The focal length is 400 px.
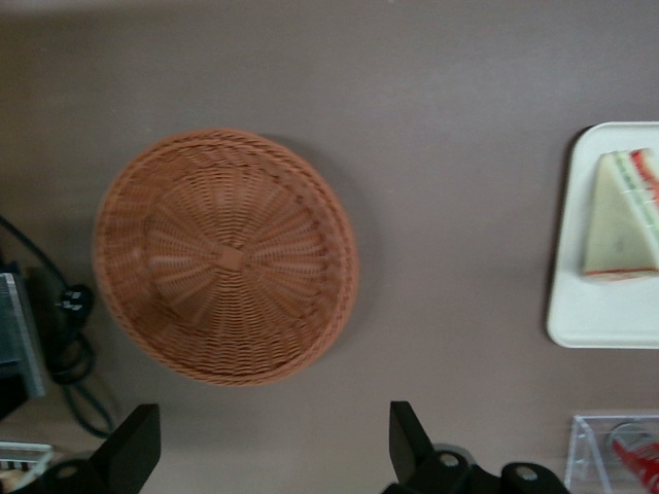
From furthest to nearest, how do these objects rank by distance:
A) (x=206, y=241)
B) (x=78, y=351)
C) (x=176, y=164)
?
(x=78, y=351) → (x=206, y=241) → (x=176, y=164)

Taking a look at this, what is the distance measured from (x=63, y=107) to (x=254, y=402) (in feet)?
1.409

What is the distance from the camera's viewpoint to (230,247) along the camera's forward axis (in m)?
0.470

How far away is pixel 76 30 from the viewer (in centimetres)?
43.4

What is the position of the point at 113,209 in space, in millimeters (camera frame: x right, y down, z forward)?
(-238, -47, 433)

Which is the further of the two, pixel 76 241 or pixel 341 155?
pixel 76 241

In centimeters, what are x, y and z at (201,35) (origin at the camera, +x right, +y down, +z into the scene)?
(-14.2, -23.4, 42.9)

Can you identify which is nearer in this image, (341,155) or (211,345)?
(341,155)

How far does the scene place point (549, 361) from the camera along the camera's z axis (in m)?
0.503

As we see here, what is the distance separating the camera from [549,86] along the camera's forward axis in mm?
426

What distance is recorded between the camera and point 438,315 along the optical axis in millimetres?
495

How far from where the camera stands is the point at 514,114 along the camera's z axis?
43.5 cm

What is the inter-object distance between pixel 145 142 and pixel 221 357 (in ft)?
0.885

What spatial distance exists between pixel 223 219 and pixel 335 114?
6.84 inches

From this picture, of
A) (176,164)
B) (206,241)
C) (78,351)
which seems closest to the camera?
(176,164)

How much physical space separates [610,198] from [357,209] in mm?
278

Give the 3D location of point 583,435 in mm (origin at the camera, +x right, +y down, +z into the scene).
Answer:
(333, 244, 526)

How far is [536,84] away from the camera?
426mm

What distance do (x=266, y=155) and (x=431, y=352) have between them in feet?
1.031

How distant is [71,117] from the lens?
17.96 inches

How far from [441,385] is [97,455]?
0.473 m

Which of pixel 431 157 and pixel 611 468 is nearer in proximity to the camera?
pixel 431 157

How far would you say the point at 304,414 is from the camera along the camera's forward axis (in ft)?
1.764
